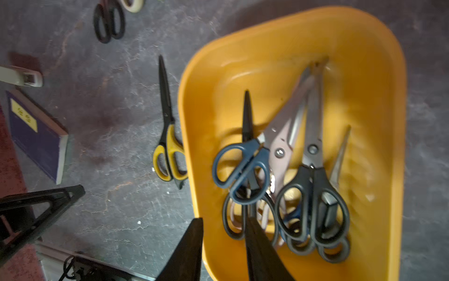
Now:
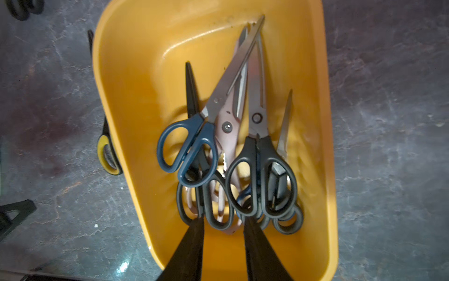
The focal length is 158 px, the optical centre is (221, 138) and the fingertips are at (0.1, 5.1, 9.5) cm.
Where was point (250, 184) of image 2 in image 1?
[299, 209]
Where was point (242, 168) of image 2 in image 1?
[289, 192]
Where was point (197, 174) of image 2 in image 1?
[245, 192]
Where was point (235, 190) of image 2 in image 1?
[281, 212]
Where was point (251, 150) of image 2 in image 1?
[305, 179]
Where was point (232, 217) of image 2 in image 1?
[277, 237]
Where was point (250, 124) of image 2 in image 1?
[305, 153]
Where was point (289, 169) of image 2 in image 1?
[341, 200]
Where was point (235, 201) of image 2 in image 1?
[282, 223]
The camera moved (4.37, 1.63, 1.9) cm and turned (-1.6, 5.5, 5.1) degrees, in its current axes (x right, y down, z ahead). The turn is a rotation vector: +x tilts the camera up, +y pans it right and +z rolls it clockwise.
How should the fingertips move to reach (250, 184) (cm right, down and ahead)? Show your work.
In image 1: (299, 209)
Lens distortion: small
Without the rotation = (299, 209) rotated by (1.6, -5.5, -5.1) degrees = (286, 195)
Disparity in x = 286 − 250 = 36 px
Pixels from centre = 286 − 221 = 65 px
Depth = (focal length × move right − pixels from centre × move ahead) / disparity = (158 × 4.37 − 65 × 1.9) / 36 = (690.46 − 123.5) / 36 = 566.96 / 36 = 15.7 cm
Right of the camera ≈ 2.9 cm
Down from the camera ≈ 4.2 cm
Offset = (right, down, depth) − fingertips = (2.9, 4.2, 15.7) − (0.1, 5.1, 9.5) = (2.8, -0.9, 6.2) cm
Is that point where the fingertips would close? no
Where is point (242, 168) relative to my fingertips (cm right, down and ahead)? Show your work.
In image 1: (289, 192)
Lens distortion: small
Without the rotation = (289, 192) rotated by (1.6, -5.5, -5.1) degrees = (275, 180)
Disparity in x = 275 − 242 = 33 px
Pixels from centre = 275 − 221 = 54 px
Depth = (focal length × move right − pixels from centre × move ahead) / disparity = (158 × 4.37 − 54 × 1.9) / 33 = (690.46 − 102.6) / 33 = 587.86 / 33 = 17.8 cm
Right of the camera ≈ 2.4 cm
Down from the camera ≈ 3.2 cm
Offset = (right, down, depth) − fingertips = (2.4, 3.2, 17.8) − (0.1, 5.1, 9.5) = (2.3, -1.9, 8.3) cm
Is that point where the fingertips would close? no
